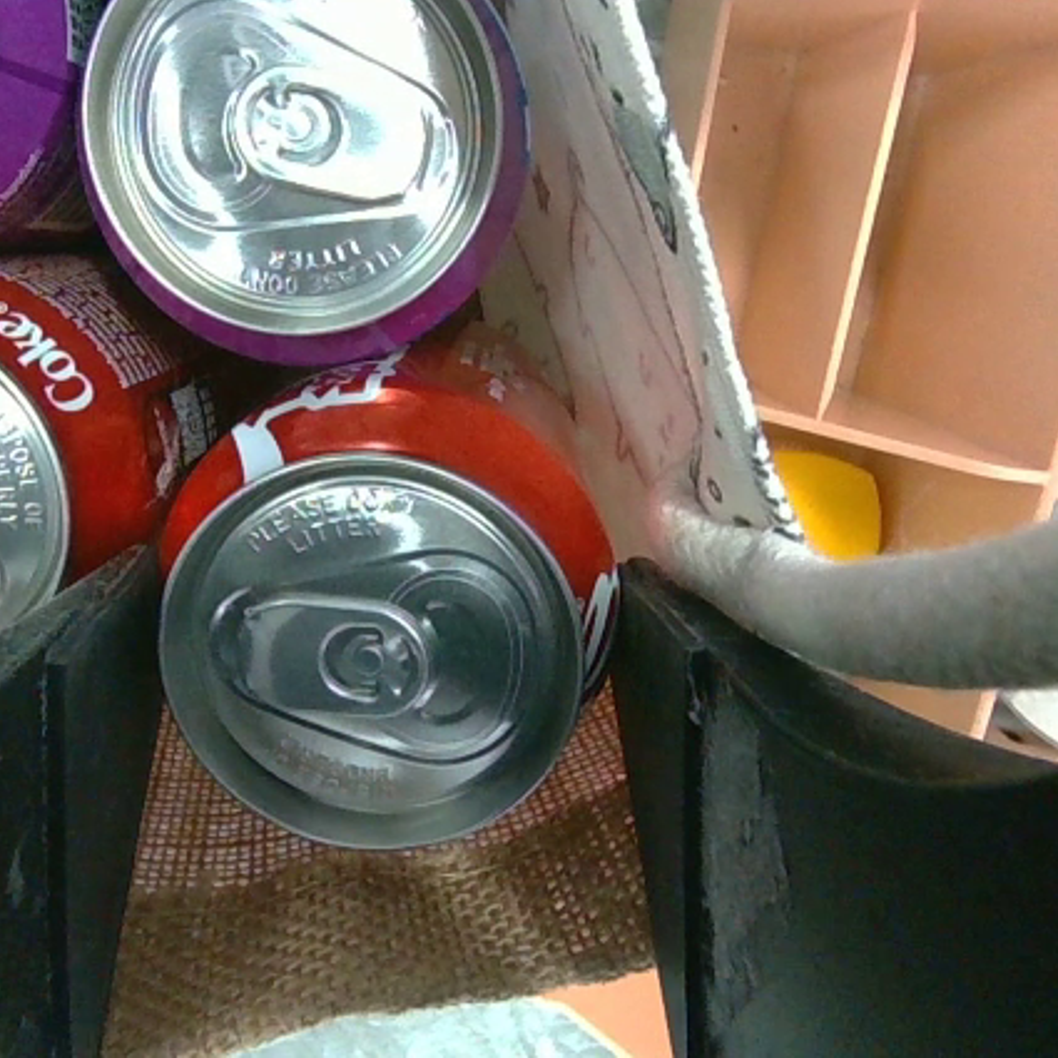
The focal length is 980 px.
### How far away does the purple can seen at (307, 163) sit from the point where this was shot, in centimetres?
12.8 cm, roughly.

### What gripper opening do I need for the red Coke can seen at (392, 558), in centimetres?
Best guess: 5.7 cm.

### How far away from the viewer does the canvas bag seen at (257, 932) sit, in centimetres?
12.8 cm from the camera.

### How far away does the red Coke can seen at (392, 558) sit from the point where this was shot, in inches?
The camera is 4.4 in from the red Coke can seen at (392, 558).

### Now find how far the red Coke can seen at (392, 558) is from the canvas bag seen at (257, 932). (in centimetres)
Close to 5.7 cm.

